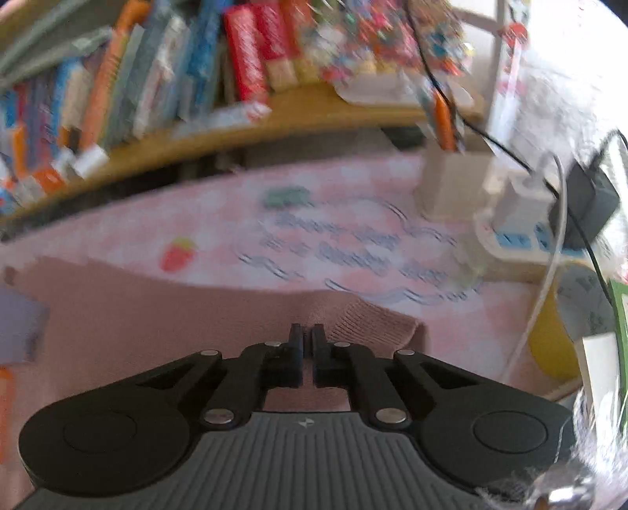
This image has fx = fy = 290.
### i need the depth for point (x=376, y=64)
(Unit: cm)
Roughly 27.5 cm from the viewpoint.

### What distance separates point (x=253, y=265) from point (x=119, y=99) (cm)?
Somewhere around 32.1 cm.

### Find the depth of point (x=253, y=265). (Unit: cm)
23.9 cm from the camera.

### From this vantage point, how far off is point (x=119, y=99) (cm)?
That's 30.3 cm.

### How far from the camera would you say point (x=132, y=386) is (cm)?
Roughly 6.1 cm.

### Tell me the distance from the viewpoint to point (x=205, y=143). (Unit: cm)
Point (x=205, y=143) sits about 31.1 cm away.

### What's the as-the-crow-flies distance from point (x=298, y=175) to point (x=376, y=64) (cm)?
I'd say 16.5 cm.

